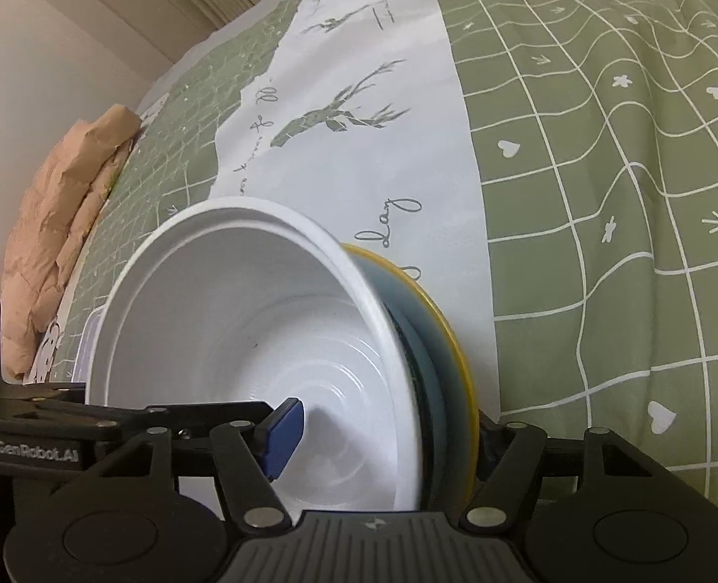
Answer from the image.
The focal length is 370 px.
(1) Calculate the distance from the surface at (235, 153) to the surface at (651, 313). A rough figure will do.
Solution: The actual distance between the surface at (235, 153) and the surface at (651, 313) is close to 440 mm.
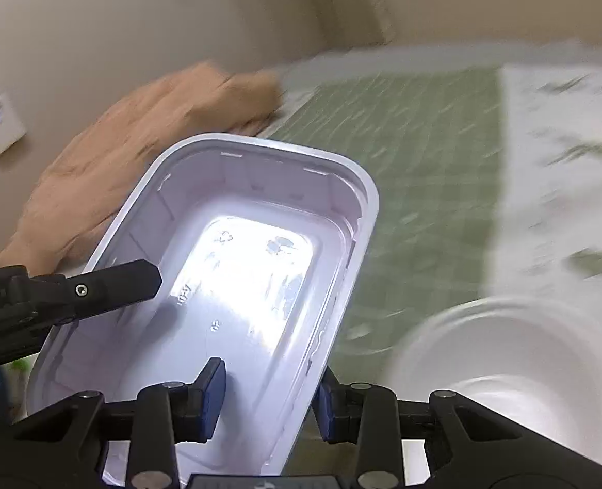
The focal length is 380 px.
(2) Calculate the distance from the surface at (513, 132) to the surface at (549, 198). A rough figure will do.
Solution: The actual distance between the surface at (513, 132) and the surface at (549, 198) is close to 240 mm.
